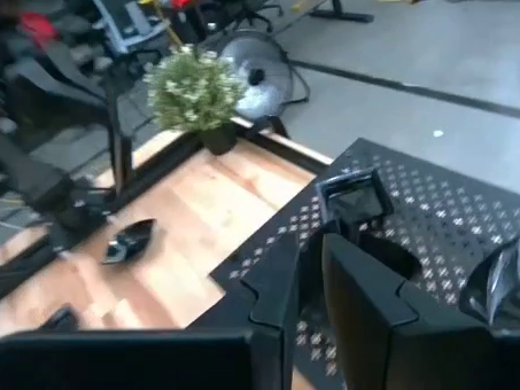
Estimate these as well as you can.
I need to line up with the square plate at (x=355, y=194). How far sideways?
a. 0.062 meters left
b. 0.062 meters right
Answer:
b
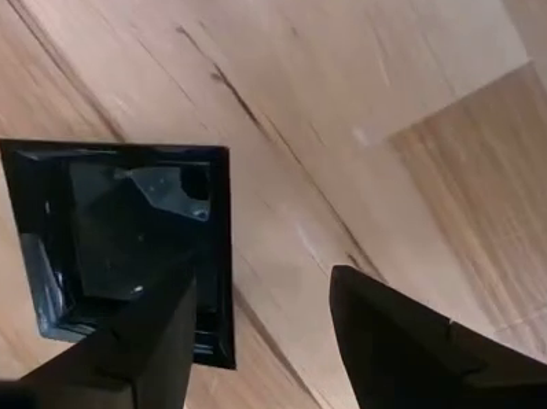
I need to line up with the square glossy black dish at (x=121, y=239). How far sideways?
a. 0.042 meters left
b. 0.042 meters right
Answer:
a
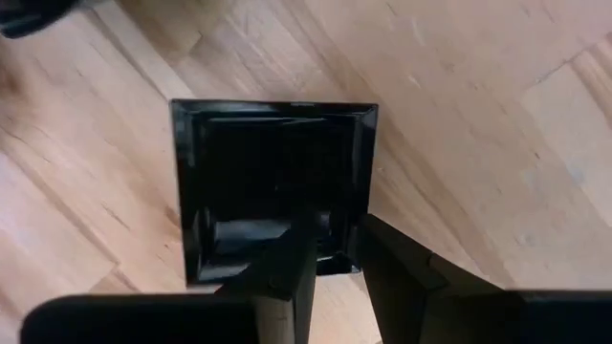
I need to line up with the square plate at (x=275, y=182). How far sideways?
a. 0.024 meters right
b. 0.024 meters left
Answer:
b
